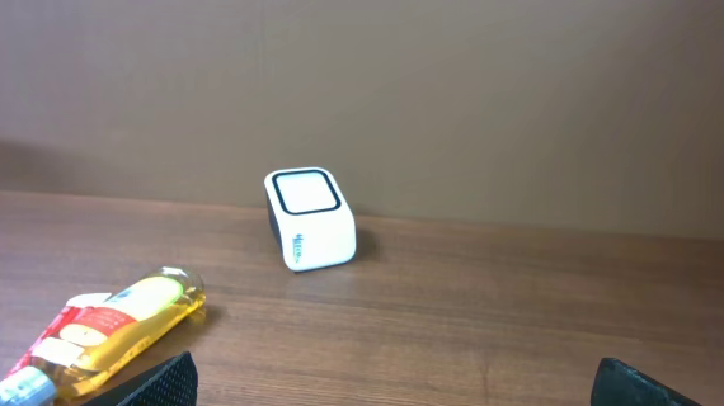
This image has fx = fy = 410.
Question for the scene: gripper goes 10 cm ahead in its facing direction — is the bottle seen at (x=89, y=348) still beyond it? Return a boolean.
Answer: true
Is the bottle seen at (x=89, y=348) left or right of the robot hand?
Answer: Left, judging by the image.
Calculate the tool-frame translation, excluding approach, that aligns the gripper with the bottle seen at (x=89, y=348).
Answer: It's 22.7 cm left and 13.6 cm down.
